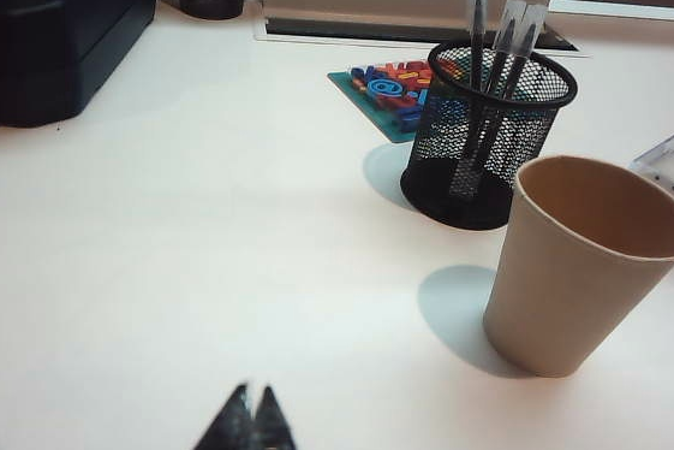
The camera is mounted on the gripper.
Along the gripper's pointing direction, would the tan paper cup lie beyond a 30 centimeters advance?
Nope.
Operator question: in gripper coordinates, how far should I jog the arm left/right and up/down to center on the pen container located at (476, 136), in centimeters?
Right: 10.9 centimeters / down: 5.2 centimeters.
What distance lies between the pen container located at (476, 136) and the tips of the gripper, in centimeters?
Around 26.8 centimeters.
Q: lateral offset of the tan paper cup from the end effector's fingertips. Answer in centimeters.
Right: 11.8 centimeters.
